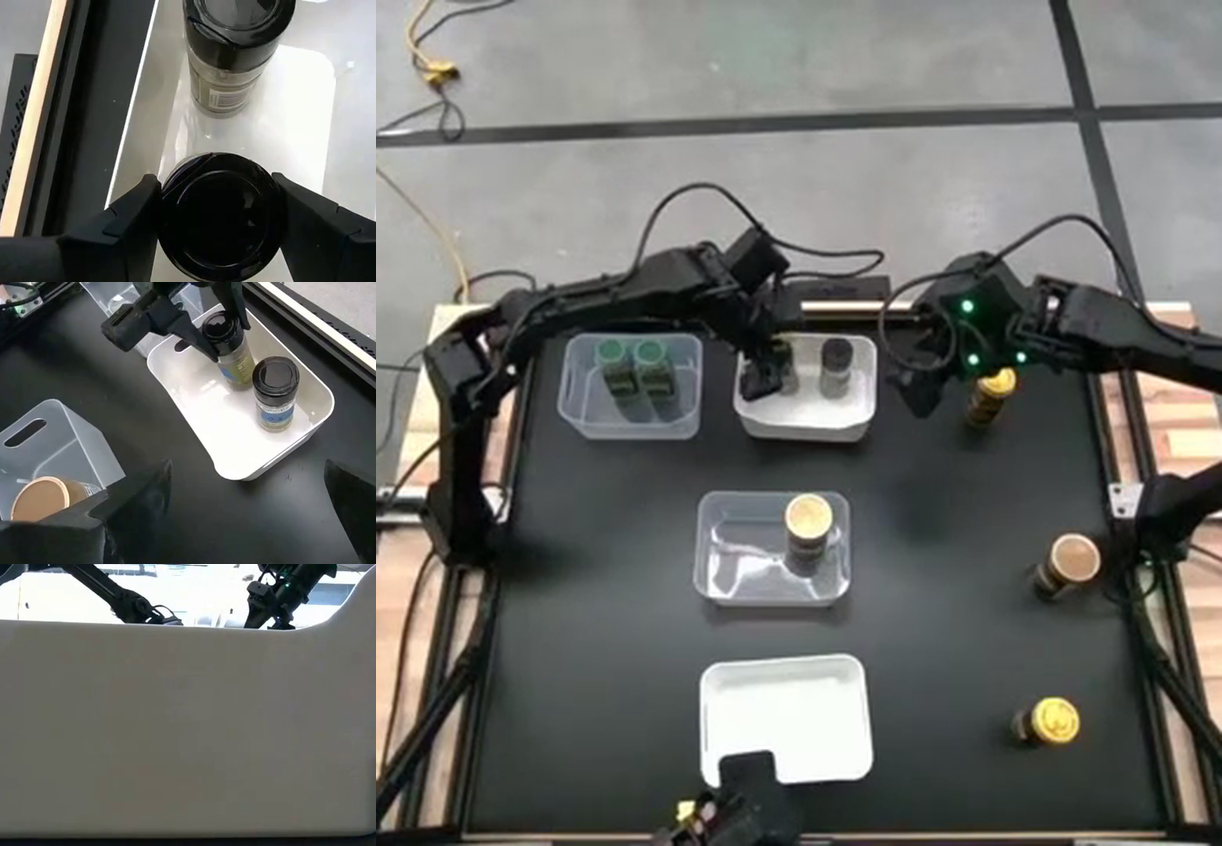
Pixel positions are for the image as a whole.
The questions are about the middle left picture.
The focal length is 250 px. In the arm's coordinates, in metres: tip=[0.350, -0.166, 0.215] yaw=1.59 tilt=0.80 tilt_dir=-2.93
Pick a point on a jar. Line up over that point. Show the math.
Jar: pixel (233, 354)
Spot straight below the gripper: (269, 512)
Error right in the image ~ -0.025 m
Error up in the image ~ 0.159 m
Image right, in the arm's axes = (cos(yaw), sin(yaw)) = (cos(1.59), sin(1.59)) = (-0.019, 1.000)
Image up, in the arm's axes = (-sin(yaw), cos(yaw)) = (-1.000, -0.019)
Move = error right * image right + error up * image up = -0.025 * (-0.019, 1.000) + 0.159 * (-1.000, -0.019) = (-0.159, -0.028) m
Target = tip + move = (0.350, -0.166) + (-0.159, -0.028) = (0.191, -0.194) m
Distance to move = sqrt((-0.159)**2 + (-0.028)**2) = 0.161 m
Lined up before moving (within 0.02 m)? 0.161 >= 0.02, so no
